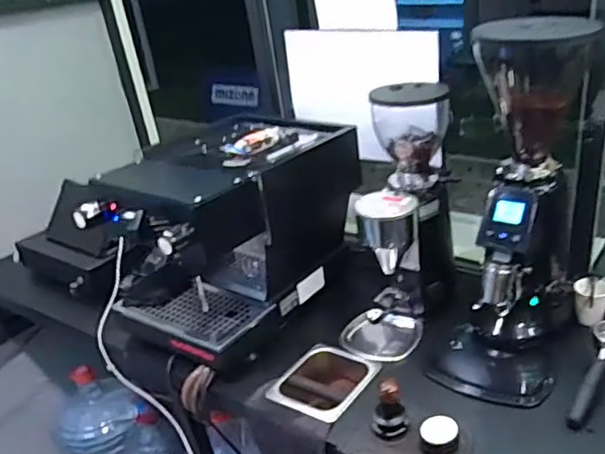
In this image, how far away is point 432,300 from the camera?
116.9cm

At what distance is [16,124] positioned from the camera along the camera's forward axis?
6.019 feet

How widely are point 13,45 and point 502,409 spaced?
1670 millimetres

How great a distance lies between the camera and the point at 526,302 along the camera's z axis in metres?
1.033

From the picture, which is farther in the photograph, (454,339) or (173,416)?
(173,416)

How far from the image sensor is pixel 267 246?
1.118 meters

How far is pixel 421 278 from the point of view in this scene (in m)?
1.152

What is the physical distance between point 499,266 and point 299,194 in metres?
0.427

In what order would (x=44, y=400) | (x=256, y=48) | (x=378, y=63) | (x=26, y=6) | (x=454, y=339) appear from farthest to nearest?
(x=44, y=400)
(x=26, y=6)
(x=256, y=48)
(x=378, y=63)
(x=454, y=339)

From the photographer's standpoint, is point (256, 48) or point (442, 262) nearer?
point (442, 262)

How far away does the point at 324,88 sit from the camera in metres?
1.422

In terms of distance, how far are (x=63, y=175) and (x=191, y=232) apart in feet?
3.451

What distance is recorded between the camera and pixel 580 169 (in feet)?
3.640

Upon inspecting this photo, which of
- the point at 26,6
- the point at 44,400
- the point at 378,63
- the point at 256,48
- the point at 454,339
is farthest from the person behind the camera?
the point at 44,400

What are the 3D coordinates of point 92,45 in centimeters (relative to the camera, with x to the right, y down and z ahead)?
(-63.0, -55.1, 190.6)

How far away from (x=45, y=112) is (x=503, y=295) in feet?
4.944

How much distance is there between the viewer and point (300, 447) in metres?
0.991

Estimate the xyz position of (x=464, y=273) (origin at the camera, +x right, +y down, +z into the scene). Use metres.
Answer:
(0.379, 0.109, 1.285)

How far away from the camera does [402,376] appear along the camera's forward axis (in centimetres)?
105.6

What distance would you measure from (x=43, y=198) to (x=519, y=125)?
1485 mm

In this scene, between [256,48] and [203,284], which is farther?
[256,48]

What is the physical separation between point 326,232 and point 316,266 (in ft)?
0.263

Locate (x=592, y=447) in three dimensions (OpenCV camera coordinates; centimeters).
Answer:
(45.7, 34.7, 82.4)
